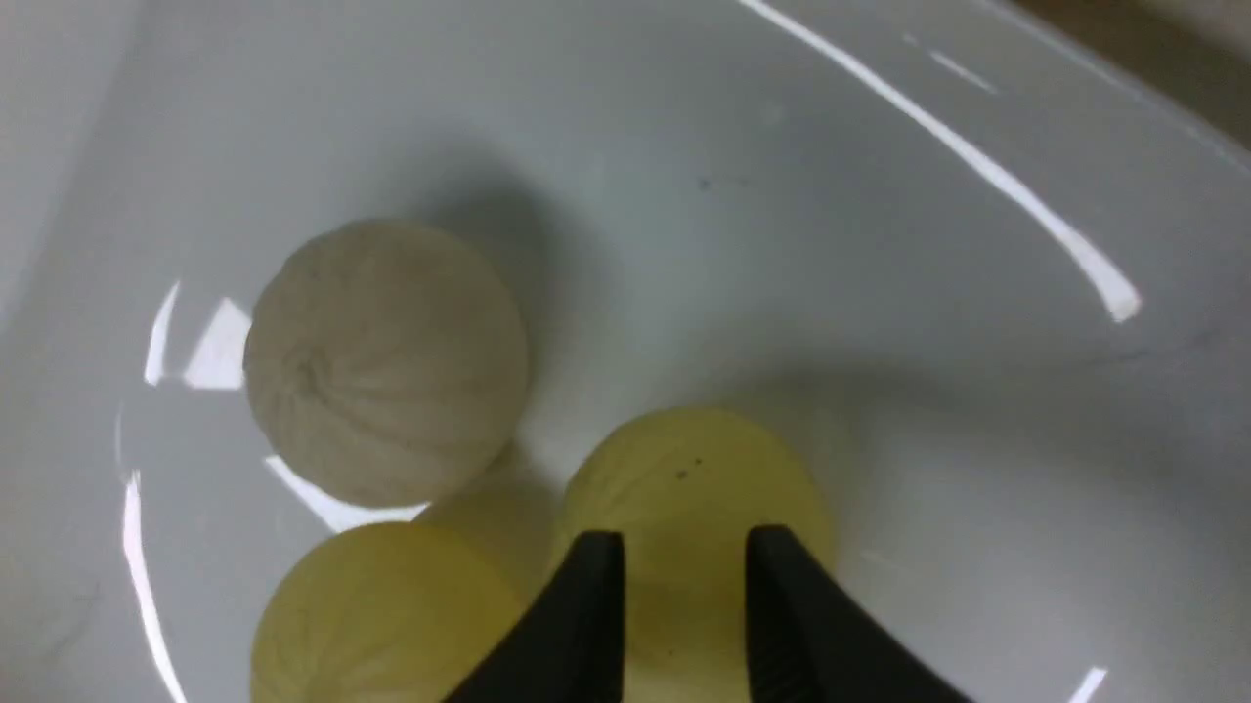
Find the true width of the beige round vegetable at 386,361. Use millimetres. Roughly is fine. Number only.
53
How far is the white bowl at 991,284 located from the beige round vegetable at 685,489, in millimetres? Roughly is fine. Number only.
64
